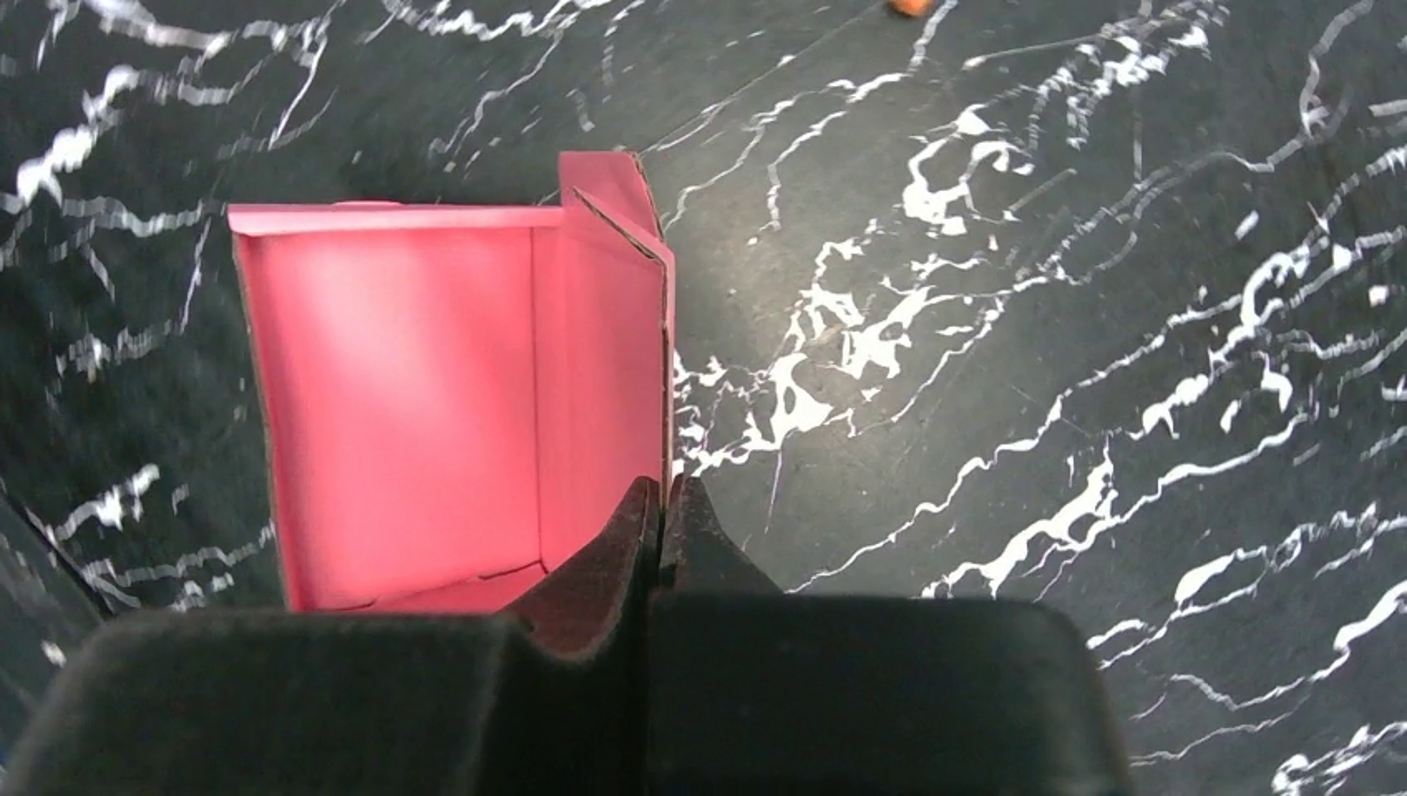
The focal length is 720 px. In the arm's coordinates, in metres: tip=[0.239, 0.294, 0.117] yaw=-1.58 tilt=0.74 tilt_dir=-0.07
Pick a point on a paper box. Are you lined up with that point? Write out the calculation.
Paper box: pixel (462, 327)
Where the gripper would land if lowered straight down: (663, 416)
Gap right in the picture ≈ -0.058 m
Gap up in the picture ≈ 0.032 m
Picture right, in the arm's axes = (cos(yaw), sin(yaw)) = (cos(-1.58), sin(-1.58)) = (-0.009, -1.000)
Picture up, in the arm's axes = (-sin(yaw), cos(yaw)) = (1.000, -0.009)
Move = gap right × picture right + gap up × picture up = -0.058 × (-0.009, -1.000) + 0.032 × (1.000, -0.009) = (0.033, 0.058) m
Goal = tip + move = (0.239, 0.294) + (0.033, 0.058) = (0.272, 0.352) m
Length of the move = √(0.033² + 0.058²) = 0.067 m
Lined up (within 0.02 m)? 0.067 ≥ 0.02, so no
